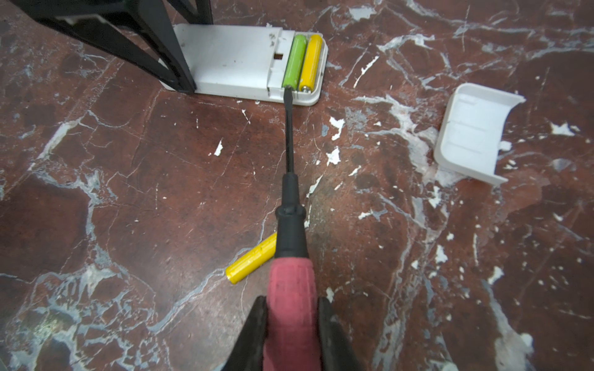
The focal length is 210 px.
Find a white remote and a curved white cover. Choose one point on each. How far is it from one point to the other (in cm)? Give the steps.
White remote: pixel (231, 61), depth ≈ 15.2 cm
Curved white cover: pixel (471, 131), depth ≈ 13.5 cm
Gap in the image plane ≈ 16.8 cm
Depth gap = 15.2 − 13.5 = 1.7 cm
Straight-line distance = √(gap in the image plane² + depth gap²) = √(16.8² + 1.7²) = 16.9 cm
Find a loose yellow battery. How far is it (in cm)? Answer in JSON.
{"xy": [251, 258], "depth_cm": 12.1}
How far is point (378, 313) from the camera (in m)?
0.116
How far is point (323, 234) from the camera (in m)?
0.130
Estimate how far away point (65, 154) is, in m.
0.168
